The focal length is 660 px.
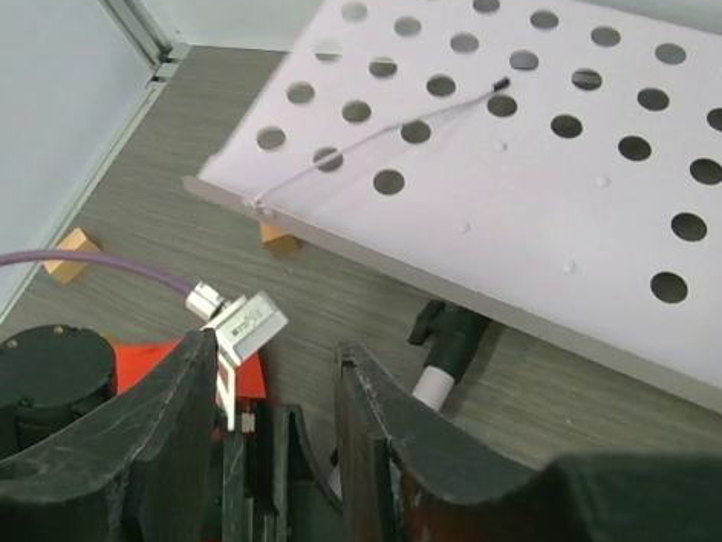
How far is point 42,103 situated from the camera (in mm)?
693

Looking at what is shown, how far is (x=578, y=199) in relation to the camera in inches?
16.73

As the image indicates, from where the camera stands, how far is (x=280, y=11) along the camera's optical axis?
0.658 metres

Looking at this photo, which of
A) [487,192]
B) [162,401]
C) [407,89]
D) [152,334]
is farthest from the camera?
[152,334]

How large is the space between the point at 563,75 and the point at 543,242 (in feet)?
0.441

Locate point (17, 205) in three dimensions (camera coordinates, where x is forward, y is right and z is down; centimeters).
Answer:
(69.4, -38.1, -7.2)

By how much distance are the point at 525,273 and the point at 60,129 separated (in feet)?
1.853

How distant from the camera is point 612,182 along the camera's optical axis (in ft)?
1.409

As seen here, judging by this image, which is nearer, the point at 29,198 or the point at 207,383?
the point at 207,383

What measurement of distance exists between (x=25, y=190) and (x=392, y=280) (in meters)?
0.449

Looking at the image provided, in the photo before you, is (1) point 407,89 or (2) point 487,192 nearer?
(2) point 487,192

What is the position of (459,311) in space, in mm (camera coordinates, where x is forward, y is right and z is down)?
(434, 61, 26)

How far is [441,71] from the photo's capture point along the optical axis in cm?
47.4

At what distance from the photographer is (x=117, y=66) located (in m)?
0.768

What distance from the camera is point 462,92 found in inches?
18.31

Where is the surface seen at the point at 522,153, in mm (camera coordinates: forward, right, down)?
(441, 102, -75)

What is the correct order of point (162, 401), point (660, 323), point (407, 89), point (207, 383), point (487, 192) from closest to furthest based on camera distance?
point (162, 401), point (207, 383), point (660, 323), point (487, 192), point (407, 89)

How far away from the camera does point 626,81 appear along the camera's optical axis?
0.467m

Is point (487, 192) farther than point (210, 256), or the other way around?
point (210, 256)

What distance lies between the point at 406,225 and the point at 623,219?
12.9 centimetres

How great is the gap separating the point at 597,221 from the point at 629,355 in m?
0.085

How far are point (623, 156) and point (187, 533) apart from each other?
40.1 cm

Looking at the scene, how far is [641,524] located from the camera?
34mm
